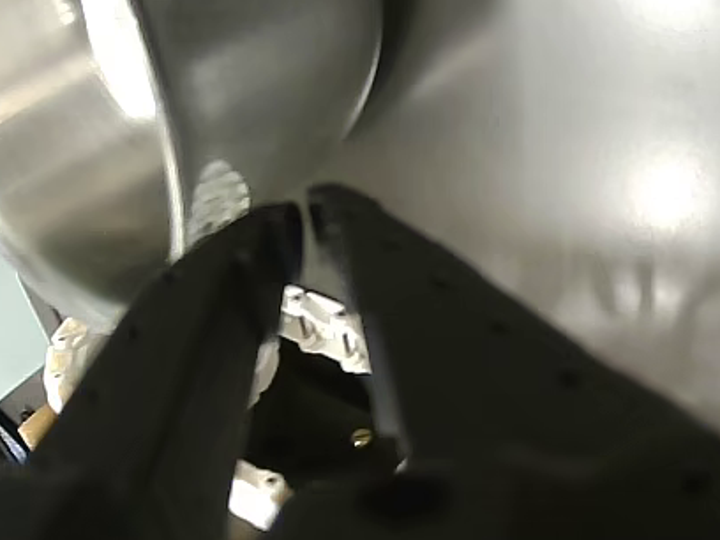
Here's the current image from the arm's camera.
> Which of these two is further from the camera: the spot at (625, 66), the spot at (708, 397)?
spot at (708, 397)
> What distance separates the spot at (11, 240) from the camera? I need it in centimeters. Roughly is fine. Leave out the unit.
28
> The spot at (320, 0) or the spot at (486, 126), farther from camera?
spot at (486, 126)
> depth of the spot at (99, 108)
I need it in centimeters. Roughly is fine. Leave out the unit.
31
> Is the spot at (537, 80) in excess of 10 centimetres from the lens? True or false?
True
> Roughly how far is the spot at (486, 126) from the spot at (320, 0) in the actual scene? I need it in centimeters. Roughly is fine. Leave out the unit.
7
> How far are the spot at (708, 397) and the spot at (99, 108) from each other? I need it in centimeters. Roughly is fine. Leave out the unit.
27
